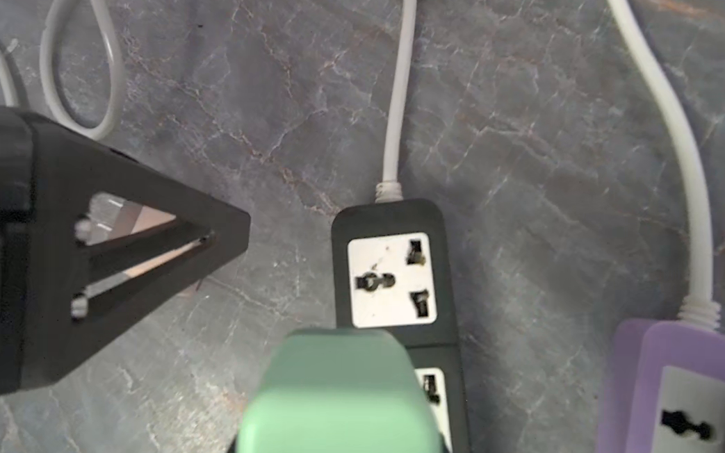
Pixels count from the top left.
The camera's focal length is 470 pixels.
Prompt: between the point at (200, 272) and the point at (603, 173) which is further from camera
Response: the point at (603, 173)

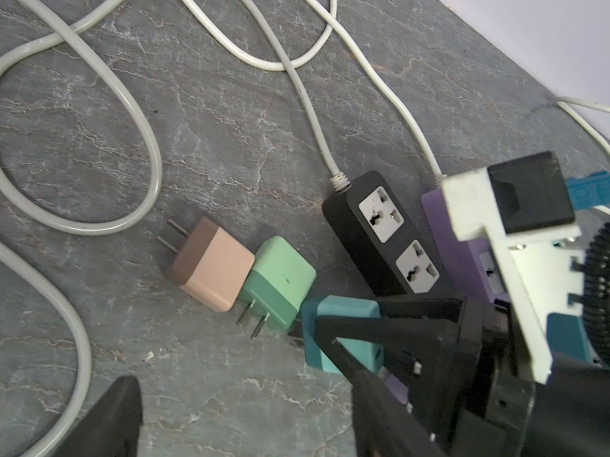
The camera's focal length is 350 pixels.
Prompt: between the point at (547, 228) and the point at (219, 41) which is further from camera
Response: the point at (219, 41)

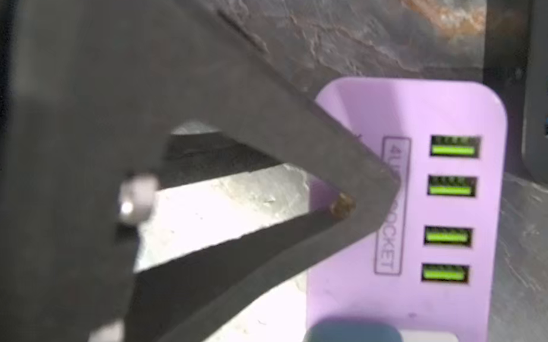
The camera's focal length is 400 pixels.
Prompt: between the point at (328, 140) and the point at (389, 269) which is further from camera
Response: the point at (389, 269)

